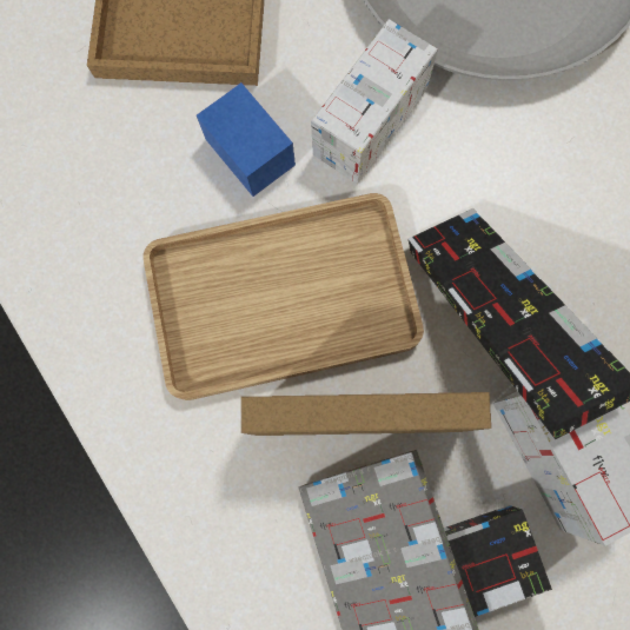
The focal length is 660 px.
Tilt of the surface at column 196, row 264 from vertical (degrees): 90°
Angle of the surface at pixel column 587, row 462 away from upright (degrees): 90°
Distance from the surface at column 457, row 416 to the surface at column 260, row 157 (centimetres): 22.0 cm
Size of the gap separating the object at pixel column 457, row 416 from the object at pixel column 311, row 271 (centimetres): 1.4 cm
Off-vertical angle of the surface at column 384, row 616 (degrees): 64°
